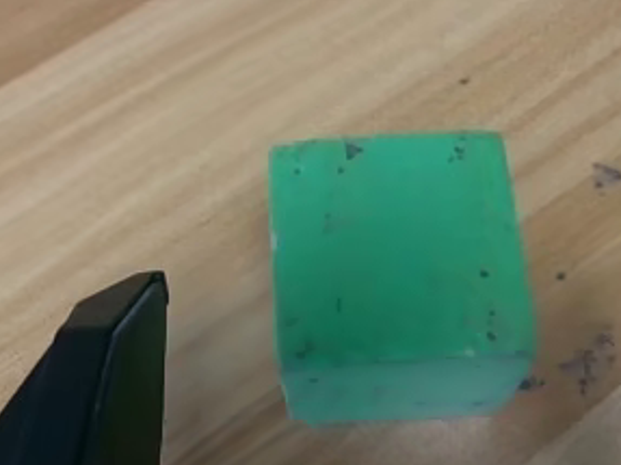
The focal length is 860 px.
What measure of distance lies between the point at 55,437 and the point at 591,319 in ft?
0.394

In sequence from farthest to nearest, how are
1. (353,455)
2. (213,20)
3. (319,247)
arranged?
(213,20) → (353,455) → (319,247)

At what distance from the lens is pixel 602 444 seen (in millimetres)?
160

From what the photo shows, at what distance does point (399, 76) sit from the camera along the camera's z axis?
19.8 centimetres

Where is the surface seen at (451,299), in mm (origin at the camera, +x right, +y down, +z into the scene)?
(22, 10, 131)

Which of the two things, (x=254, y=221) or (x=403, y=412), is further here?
(x=254, y=221)

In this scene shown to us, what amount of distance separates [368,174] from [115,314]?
0.176 ft

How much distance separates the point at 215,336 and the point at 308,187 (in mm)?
47

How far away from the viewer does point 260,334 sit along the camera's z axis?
0.172 meters

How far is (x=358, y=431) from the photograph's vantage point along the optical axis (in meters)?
0.162

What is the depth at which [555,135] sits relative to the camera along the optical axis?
0.190 meters

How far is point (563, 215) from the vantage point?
0.594 ft

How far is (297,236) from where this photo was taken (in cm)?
13.6

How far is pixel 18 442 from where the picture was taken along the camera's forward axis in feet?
0.273

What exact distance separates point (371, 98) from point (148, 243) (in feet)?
0.197

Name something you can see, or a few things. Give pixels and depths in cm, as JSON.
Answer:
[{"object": "green block", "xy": [394, 271], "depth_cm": 13.3}]

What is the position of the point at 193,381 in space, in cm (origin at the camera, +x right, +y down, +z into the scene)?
(-2.3, 2.9, 16.8)

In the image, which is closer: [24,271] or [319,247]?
[319,247]
